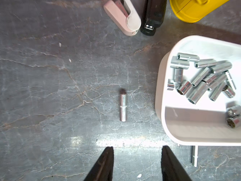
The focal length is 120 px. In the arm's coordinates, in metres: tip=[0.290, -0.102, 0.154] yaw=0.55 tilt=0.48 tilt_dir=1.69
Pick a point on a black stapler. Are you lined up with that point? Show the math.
Black stapler: at (154, 6)
Where the gripper would land: (122, 109)
Gap right in the picture ≈ 0.051 m
Gap up in the picture ≈ 0.163 m
Picture right, in the arm's axes = (cos(yaw), sin(yaw)) = (cos(0.55), sin(0.55)) = (0.853, 0.523)
Picture up, in the arm's axes = (-sin(yaw), cos(yaw)) = (-0.523, 0.853)
Move = gap right × picture right + gap up × picture up = 0.051 × (0.853, 0.523) + 0.163 × (-0.523, 0.853) = (-0.042, 0.166) m
New position = tip + move = (0.290, -0.102) + (-0.042, 0.166) = (0.248, 0.064) m
Distance to move = √((-0.042)² + 0.166²) = 0.171 m
Lined up (within 0.02 m)? 0.171 ≥ 0.02, so no
